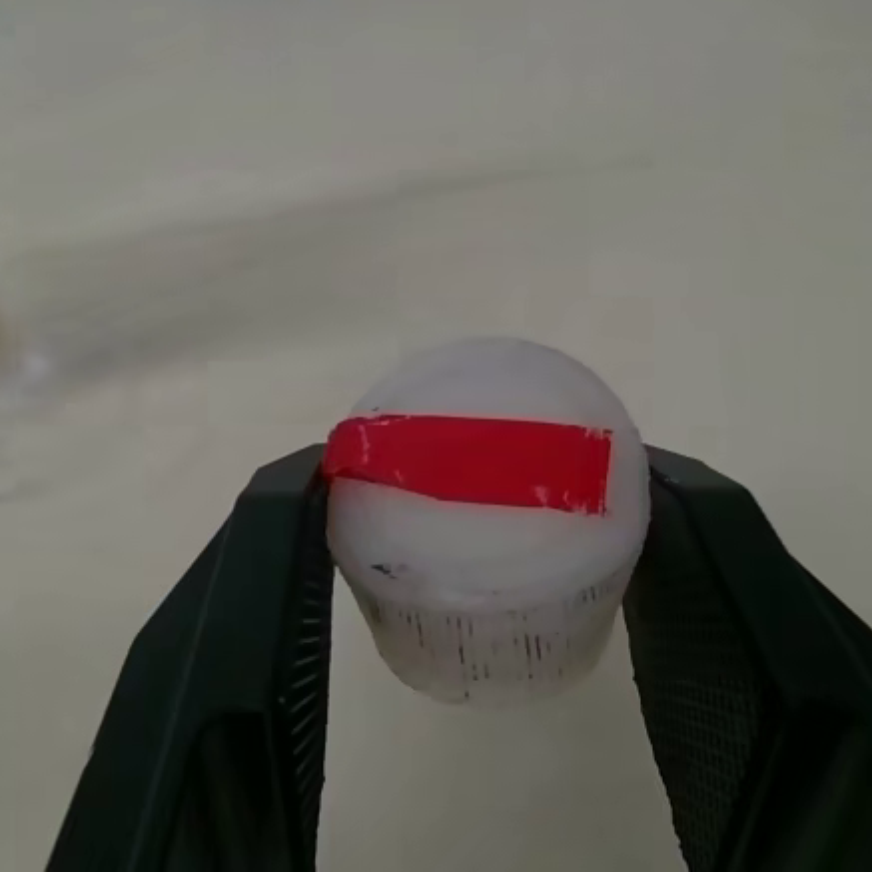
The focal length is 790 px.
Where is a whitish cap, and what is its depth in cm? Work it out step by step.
Pixel: (491, 603)
Edge pixels: (327, 529), (650, 511)
Size in the image = √((650 - 327)² + (529 - 511)²) = 324 px
Physical size ≈ 3.1 cm
Depth = focal length · physical size / size in the image = 790 · 3.1 / 324 = 7.6 cm
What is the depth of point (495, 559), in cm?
7.1
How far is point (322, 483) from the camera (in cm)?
8.2
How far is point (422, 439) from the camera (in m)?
0.077
